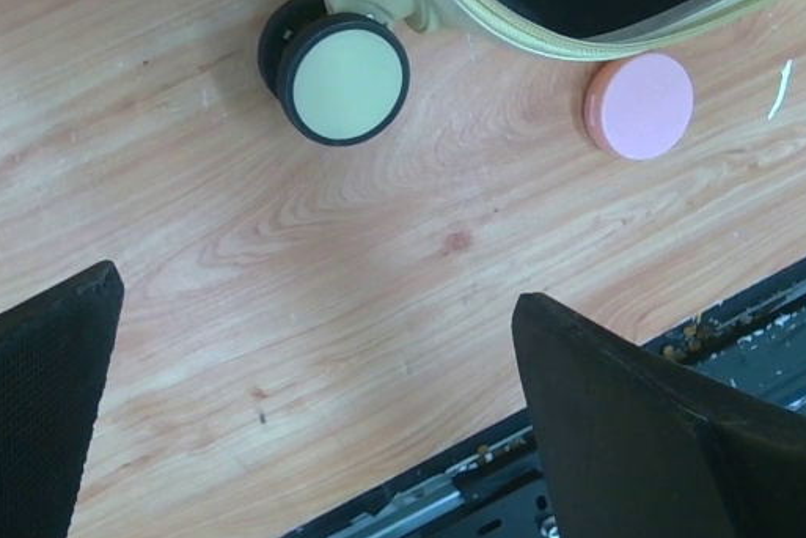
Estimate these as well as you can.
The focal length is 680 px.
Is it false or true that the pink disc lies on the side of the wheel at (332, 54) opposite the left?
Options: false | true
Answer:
true
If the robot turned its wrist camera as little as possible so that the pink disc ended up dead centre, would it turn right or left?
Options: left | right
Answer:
right
